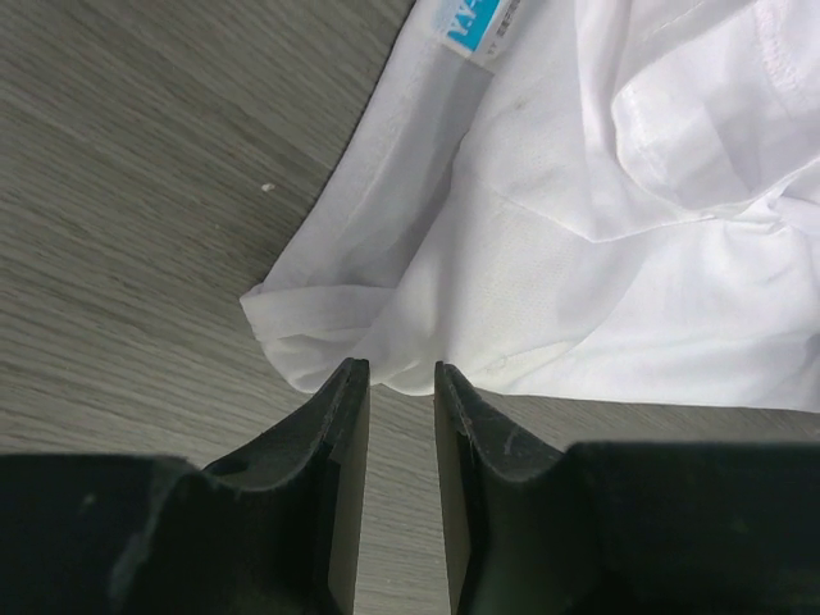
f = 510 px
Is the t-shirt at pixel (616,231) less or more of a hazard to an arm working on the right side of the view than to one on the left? more
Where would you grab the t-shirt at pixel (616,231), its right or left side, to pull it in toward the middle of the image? left
